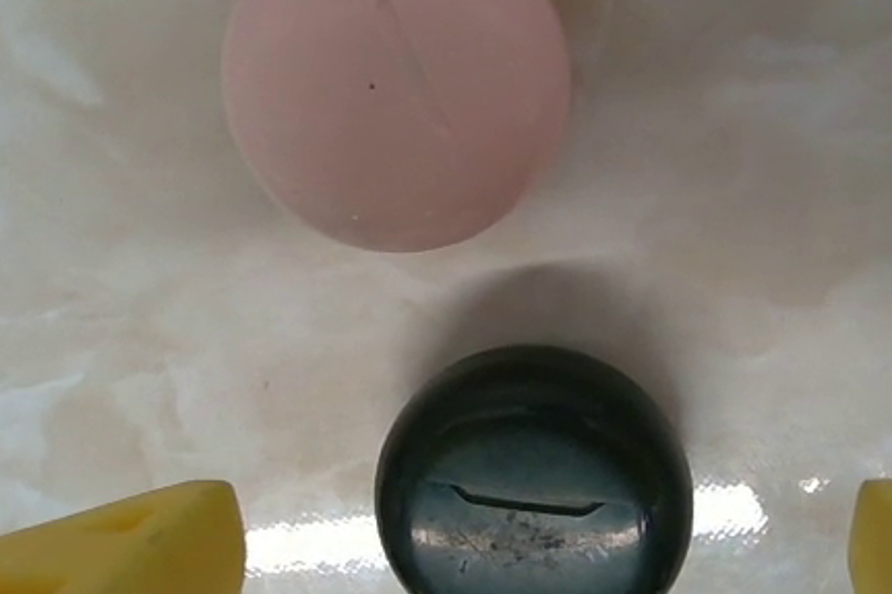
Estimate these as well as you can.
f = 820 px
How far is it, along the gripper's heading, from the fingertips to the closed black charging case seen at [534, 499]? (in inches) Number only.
0.8

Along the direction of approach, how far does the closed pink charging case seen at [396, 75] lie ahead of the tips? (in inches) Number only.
1.5

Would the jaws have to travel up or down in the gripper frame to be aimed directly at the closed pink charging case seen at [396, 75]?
up

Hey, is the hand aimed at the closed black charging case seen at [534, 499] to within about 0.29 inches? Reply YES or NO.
NO

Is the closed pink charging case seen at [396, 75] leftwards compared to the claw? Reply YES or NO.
YES

